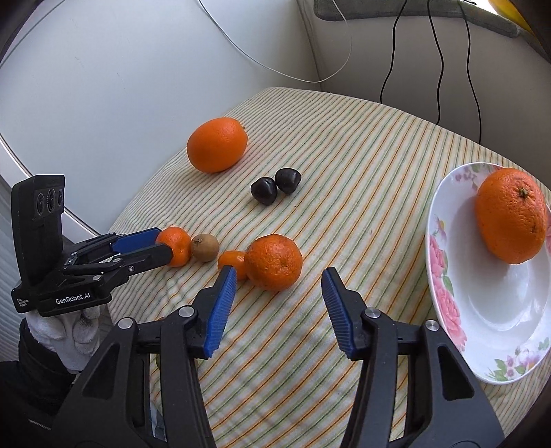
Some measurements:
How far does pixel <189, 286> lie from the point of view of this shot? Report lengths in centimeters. approx. 17.5 centimetres
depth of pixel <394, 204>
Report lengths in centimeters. approx. 16.3 centimetres
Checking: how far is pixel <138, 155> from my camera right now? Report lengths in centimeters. approx. 29.1 centimetres
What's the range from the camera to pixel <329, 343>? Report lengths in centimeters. approx. 11.9 centimetres
